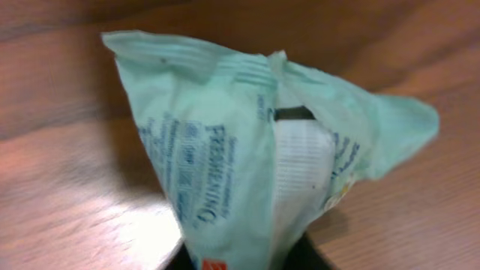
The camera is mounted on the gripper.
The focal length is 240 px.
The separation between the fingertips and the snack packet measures 36 millimetres.
